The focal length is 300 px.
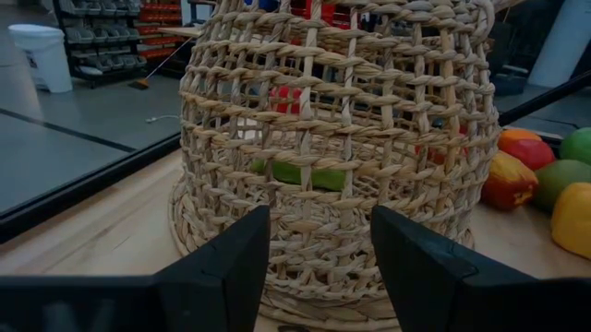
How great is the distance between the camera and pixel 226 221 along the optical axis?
0.237 m

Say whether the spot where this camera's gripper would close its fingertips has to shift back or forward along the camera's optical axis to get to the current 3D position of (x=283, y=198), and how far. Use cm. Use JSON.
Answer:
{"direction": "forward", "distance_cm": 10.6}

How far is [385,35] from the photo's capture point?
0.660 ft

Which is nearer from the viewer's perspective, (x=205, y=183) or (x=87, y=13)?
(x=205, y=183)

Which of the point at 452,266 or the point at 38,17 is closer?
the point at 452,266

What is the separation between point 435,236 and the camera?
0.261 ft

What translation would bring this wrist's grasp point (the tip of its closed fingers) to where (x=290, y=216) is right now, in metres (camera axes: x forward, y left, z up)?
(0.099, 0.015, -0.014)

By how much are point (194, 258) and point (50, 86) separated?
168.96 inches

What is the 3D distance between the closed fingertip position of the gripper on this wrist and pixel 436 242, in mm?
42

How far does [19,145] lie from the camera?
2.180 meters

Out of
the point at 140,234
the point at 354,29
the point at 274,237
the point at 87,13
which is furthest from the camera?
the point at 87,13

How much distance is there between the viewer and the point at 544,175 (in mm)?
422

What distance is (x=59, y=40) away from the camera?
3133mm

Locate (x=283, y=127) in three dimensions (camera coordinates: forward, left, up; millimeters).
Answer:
(198, 10, 27)

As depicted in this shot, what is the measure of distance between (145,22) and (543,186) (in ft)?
16.657

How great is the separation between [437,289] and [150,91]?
419.7 centimetres

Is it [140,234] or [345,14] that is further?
[140,234]

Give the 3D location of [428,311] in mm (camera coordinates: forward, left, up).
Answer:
(70, -31, -34)

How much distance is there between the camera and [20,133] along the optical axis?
235.1 centimetres

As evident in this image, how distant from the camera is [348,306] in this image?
0.249 metres

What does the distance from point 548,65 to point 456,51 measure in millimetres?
5042

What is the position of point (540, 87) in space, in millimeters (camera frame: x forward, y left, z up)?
(4030, -3313, 1113)

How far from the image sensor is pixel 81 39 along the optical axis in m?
3.467

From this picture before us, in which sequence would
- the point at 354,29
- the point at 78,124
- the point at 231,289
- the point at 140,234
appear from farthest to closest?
the point at 78,124, the point at 140,234, the point at 354,29, the point at 231,289

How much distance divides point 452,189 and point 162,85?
4.411 meters

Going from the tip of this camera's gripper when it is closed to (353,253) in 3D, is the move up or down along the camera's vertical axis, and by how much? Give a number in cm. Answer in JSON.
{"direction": "down", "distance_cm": 4.1}

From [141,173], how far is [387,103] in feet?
1.195
